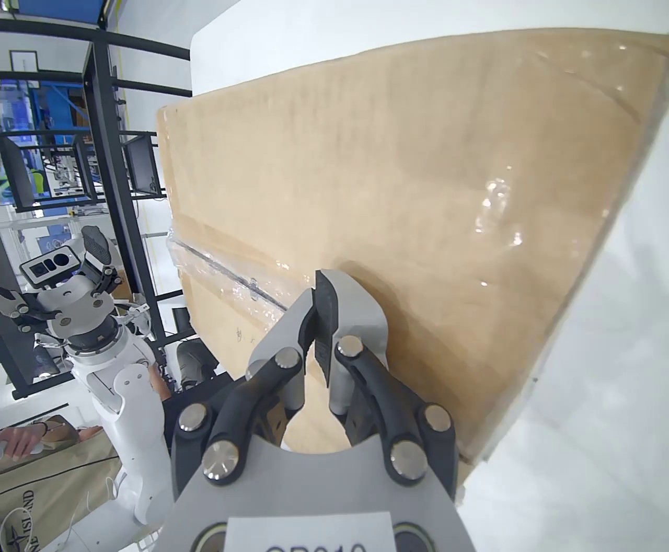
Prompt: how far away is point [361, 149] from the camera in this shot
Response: 121 millimeters

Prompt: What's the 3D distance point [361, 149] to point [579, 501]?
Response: 318 millimeters

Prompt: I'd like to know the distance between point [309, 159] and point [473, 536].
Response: 432 millimeters

